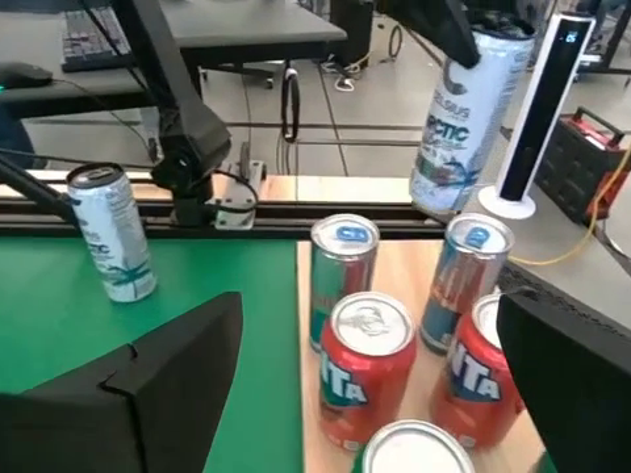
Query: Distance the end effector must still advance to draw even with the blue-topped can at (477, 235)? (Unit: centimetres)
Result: about 22.5 centimetres
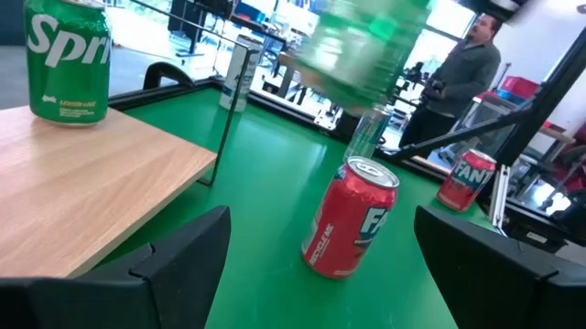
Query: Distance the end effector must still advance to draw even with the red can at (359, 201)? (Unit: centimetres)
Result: about 15.5 centimetres
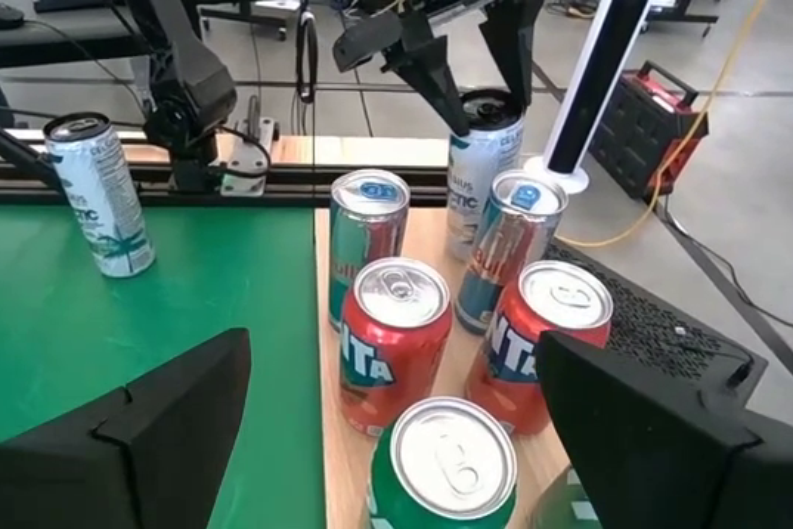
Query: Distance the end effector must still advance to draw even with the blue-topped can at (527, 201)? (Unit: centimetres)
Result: about 22.2 centimetres
